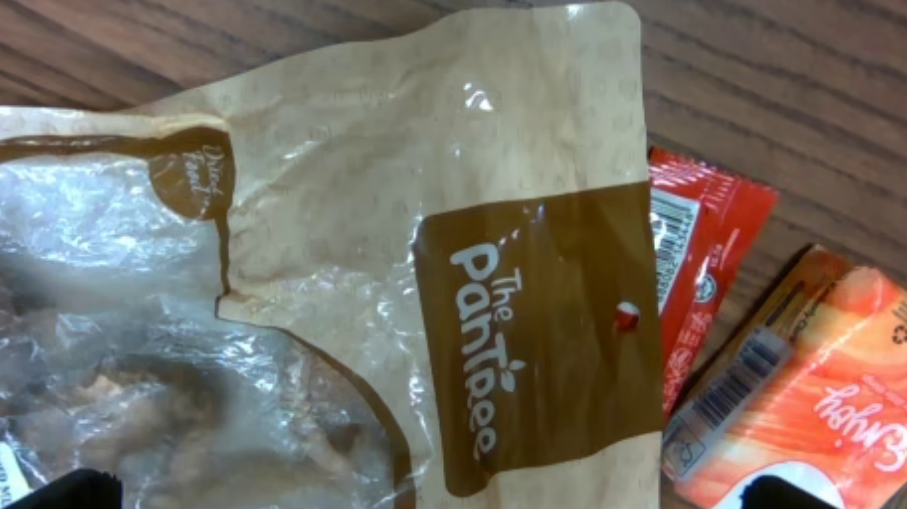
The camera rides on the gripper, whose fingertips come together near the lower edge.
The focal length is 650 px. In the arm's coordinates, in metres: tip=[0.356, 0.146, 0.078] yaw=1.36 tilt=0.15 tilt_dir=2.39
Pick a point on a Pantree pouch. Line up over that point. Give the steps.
Pantree pouch: at (396, 313)
Where the gripper would land: (413, 347)
Offset right in the image ≈ -0.004 m
Offset up in the image ≈ 0.008 m
Image right, in the arm's axes = (cos(yaw), sin(yaw)) = (cos(1.36), sin(1.36)) = (0.209, 0.978)
Image up, in the arm's axes = (-sin(yaw), cos(yaw)) = (-0.978, 0.209)
Move = offset right · image right + offset up · image up = -0.004 · (0.209, 0.978) + 0.008 · (-0.978, 0.209) = (-0.009, -0.002) m
Goal = tip + move = (0.356, 0.146) + (-0.009, -0.002) = (0.347, 0.144) m
Length of the move = √((-0.009)² + (-0.002)²) = 0.009 m
Lined up to begin with (within 0.02 m)? 0.009 < 0.02, so yes
